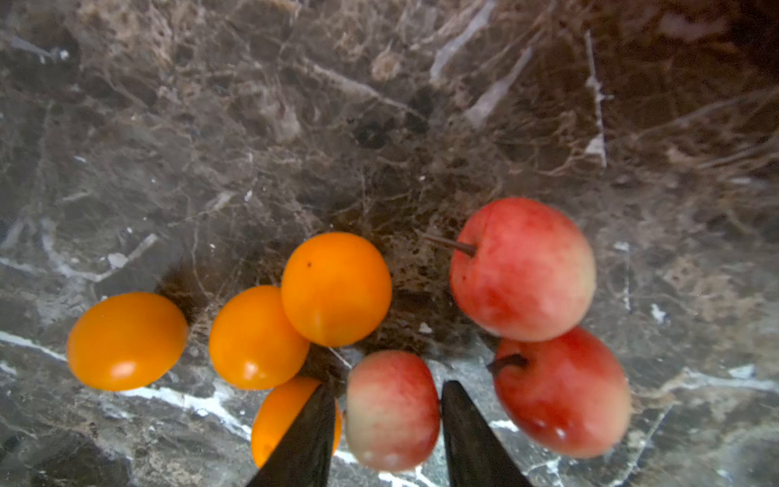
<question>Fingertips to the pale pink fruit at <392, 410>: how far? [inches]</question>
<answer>0.6 inches</answer>
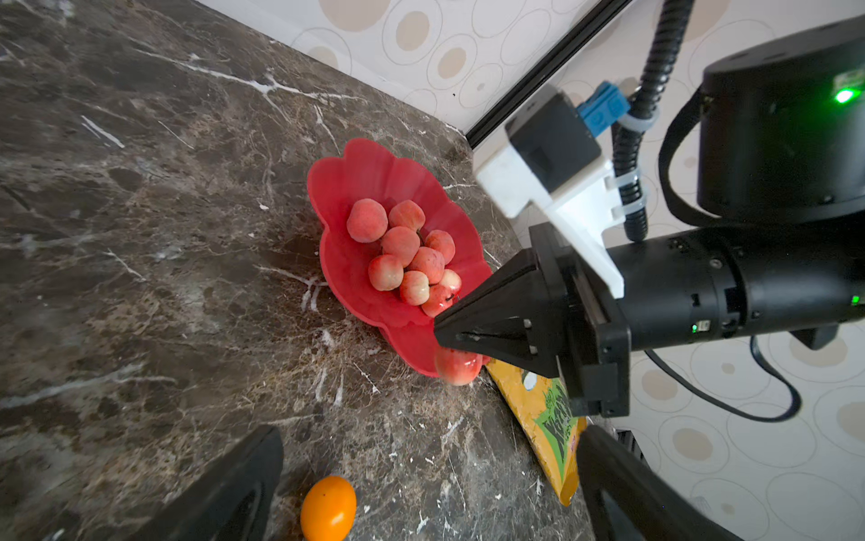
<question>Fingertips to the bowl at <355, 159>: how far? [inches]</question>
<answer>11.0 inches</answer>
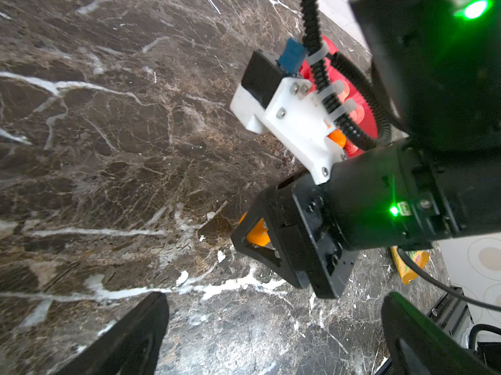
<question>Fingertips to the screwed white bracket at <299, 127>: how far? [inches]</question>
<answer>4.0 inches</answer>
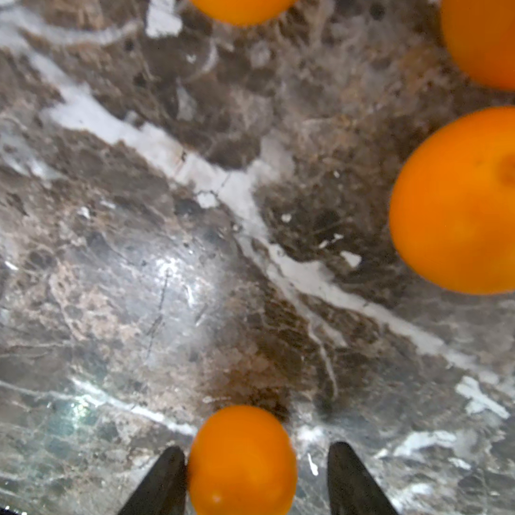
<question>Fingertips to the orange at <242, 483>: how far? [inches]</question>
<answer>0.5 inches</answer>
